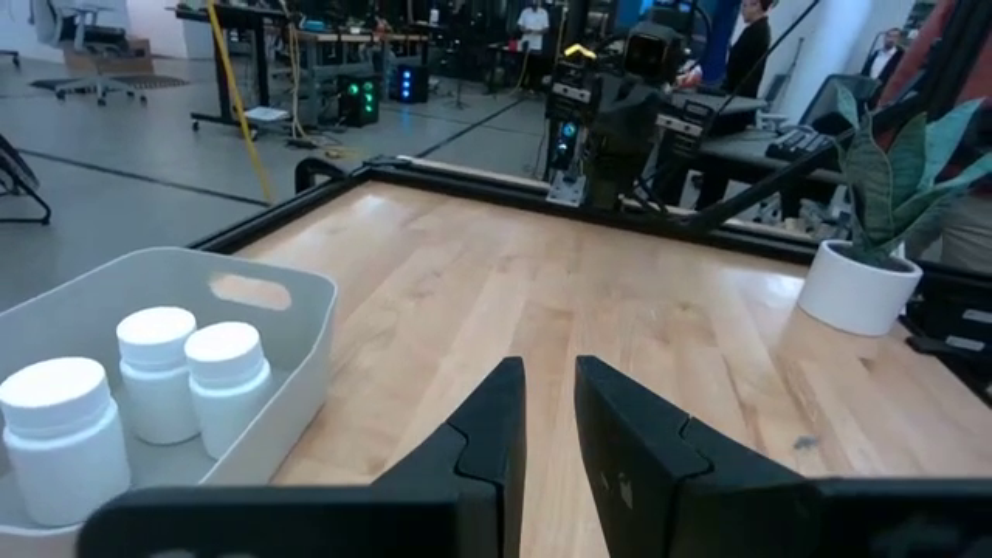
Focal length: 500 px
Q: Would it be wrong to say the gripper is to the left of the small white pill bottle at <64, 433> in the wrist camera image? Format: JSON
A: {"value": "yes"}
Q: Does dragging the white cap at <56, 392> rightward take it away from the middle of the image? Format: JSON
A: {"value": "no"}
